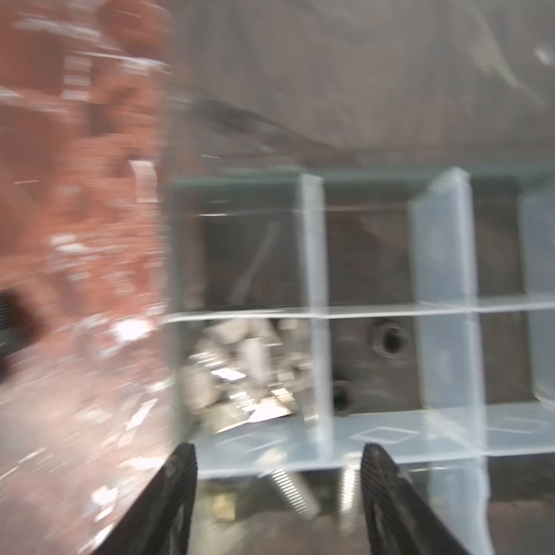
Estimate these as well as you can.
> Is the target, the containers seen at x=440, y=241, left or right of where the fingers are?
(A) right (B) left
A
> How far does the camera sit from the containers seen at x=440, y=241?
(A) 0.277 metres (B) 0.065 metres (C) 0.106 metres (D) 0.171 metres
D
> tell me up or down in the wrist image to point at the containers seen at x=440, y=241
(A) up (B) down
A
